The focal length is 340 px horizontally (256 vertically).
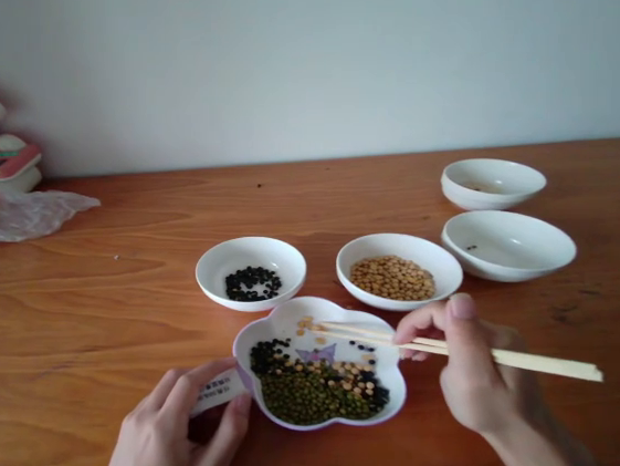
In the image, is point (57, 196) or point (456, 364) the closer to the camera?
point (456, 364)

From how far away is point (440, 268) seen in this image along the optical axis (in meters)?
0.391

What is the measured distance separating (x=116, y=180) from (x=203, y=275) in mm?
400

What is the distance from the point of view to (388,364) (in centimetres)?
32.0

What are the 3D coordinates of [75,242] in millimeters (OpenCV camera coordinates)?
(-348, 18, 454)

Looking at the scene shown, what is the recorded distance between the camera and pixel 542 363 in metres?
0.215

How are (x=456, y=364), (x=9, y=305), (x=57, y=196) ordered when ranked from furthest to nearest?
(x=57, y=196) > (x=9, y=305) > (x=456, y=364)

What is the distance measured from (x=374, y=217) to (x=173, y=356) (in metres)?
0.364

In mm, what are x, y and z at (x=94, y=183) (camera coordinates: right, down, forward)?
(-407, -126, 588)

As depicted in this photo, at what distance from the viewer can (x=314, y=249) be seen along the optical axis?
0.466 metres

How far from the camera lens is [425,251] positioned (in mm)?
405

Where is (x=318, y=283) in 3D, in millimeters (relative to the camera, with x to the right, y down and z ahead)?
(7, 81, 423)

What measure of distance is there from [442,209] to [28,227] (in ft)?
2.067

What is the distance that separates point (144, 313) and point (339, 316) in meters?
0.212

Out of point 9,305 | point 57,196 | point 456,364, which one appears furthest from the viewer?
point 57,196

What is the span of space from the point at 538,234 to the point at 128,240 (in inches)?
20.01

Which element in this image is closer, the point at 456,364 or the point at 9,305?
the point at 456,364

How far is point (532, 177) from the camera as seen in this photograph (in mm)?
525

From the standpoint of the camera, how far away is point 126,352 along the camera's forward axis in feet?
1.039

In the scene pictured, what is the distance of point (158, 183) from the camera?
58.6 centimetres

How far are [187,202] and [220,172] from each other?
13.2cm

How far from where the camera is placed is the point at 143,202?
531 mm
